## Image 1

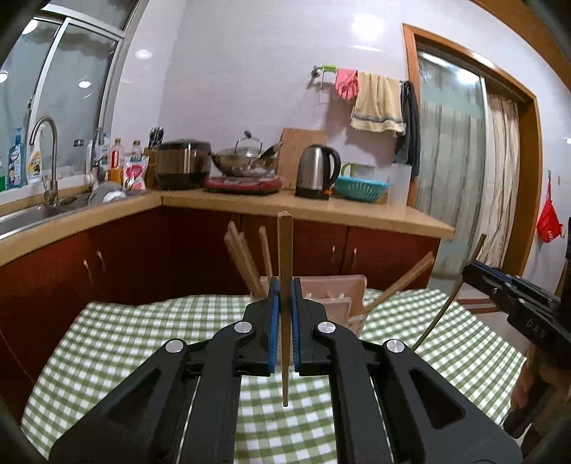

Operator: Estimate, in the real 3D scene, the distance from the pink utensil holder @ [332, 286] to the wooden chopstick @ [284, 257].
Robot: 27.6 cm
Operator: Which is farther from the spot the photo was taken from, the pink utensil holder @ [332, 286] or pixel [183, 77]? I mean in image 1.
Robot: pixel [183, 77]
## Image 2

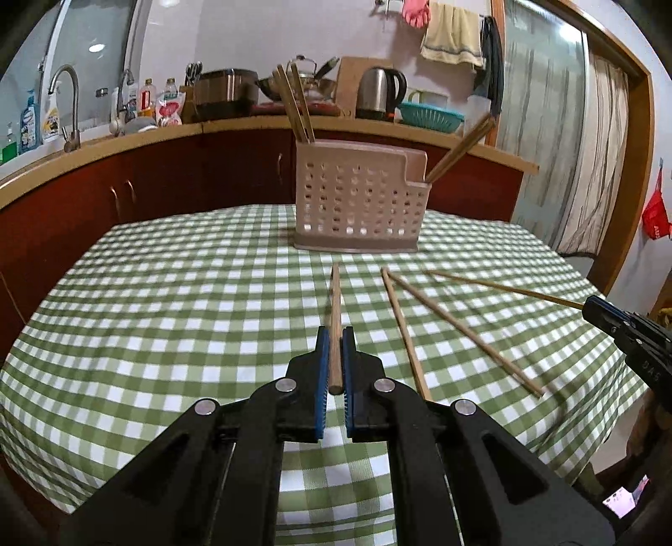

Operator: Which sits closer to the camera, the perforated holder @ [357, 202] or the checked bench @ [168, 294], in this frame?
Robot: the checked bench
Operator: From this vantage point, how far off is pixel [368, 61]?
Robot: 93.2 cm
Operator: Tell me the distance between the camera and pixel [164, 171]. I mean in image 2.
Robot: 62.6 cm
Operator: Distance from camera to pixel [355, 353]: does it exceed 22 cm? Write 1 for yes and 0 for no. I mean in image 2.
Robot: 0
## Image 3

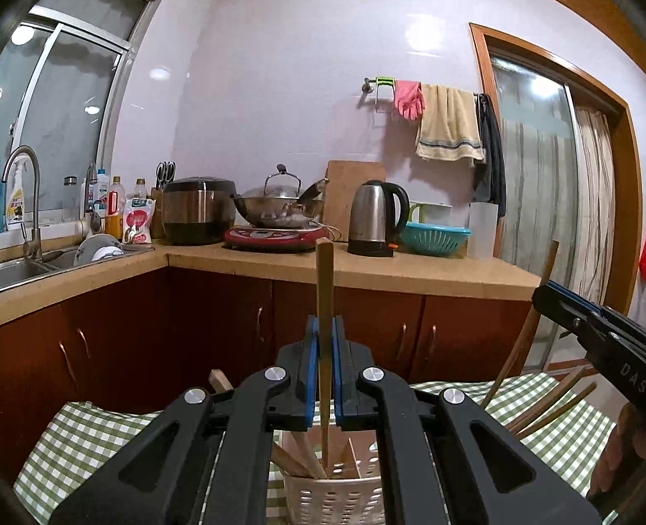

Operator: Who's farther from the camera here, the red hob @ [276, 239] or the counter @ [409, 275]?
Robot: the red hob
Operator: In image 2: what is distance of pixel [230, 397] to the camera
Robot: 16.3 cm
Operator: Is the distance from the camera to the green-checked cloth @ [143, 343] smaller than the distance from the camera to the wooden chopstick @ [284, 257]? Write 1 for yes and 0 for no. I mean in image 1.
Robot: 0
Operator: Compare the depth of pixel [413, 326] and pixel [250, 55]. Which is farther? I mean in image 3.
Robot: pixel [250, 55]
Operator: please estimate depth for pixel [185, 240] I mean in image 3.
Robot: 79.0 cm
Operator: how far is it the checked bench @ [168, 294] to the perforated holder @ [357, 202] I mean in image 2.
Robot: 25.8 cm
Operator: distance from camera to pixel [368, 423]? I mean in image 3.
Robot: 6.5 cm
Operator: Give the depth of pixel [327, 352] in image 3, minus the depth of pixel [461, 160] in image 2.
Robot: -54.5 cm
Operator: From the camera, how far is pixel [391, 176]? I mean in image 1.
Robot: 98.5 cm
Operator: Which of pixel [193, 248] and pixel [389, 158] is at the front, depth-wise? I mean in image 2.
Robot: pixel [389, 158]
